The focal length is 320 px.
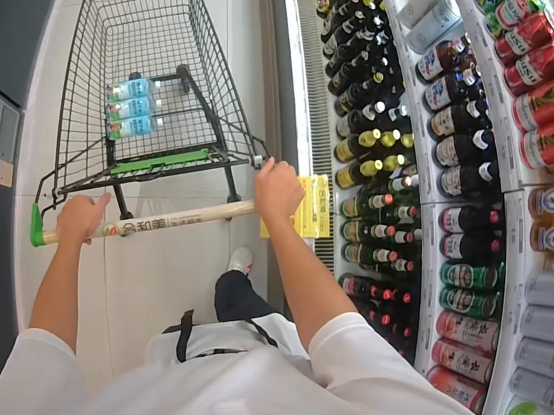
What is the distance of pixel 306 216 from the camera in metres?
1.122

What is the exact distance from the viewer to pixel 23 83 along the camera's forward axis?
4.049 ft

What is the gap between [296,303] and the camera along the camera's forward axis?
414 millimetres

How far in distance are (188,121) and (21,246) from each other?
41.96 inches

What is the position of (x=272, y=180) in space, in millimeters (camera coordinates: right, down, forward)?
(-9, -50, 591)

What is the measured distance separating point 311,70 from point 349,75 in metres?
0.233

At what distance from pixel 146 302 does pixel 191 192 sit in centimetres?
57.7

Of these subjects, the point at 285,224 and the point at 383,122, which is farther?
the point at 383,122

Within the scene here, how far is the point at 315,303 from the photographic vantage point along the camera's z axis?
0.394m

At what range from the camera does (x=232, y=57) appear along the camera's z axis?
156.9cm

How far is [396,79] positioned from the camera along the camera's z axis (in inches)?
39.23

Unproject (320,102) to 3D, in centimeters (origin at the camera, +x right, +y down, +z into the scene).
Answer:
(16.8, -38.9, 116.6)

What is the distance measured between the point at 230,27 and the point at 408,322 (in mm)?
1649

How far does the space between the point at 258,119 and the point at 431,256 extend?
113.9 cm

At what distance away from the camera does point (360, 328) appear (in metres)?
0.325

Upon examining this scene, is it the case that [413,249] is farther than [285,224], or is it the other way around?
[413,249]

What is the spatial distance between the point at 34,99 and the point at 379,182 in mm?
1749

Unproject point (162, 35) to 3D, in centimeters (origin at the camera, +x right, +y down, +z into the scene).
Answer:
(-42.0, -65.0, 103.9)

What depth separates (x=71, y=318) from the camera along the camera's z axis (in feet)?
1.216

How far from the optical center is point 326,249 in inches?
44.78
